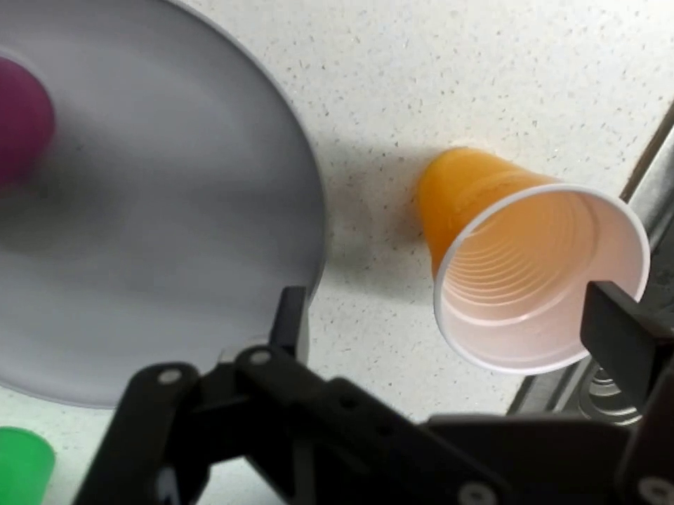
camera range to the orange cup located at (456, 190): 24.0 cm
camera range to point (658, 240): 34.8 cm
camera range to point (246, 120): 28.6 cm
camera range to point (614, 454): 8.4 cm
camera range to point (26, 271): 31.7 cm
